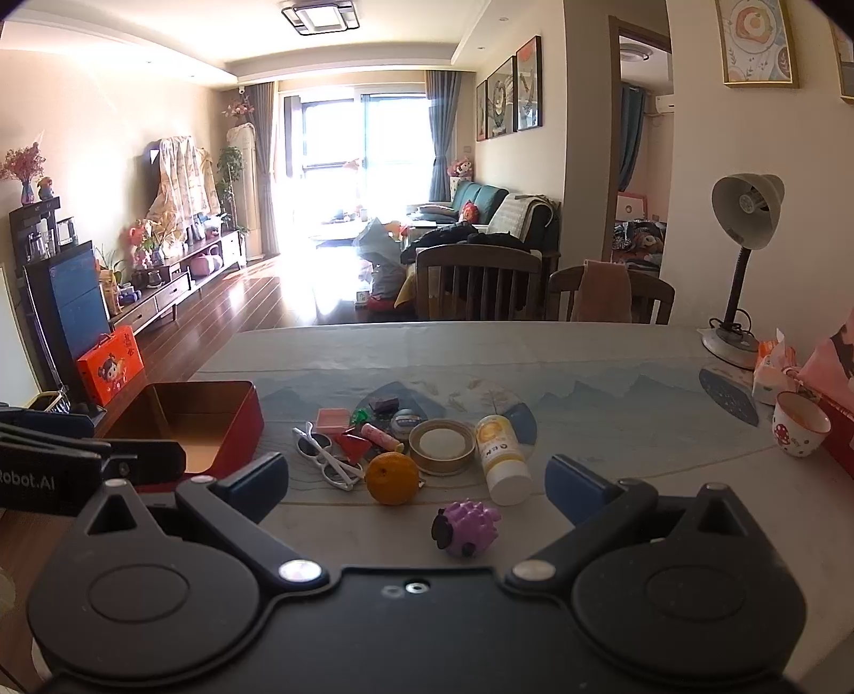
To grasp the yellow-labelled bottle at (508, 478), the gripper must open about 4 centimetres.
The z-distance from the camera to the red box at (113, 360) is 186 centimetres.
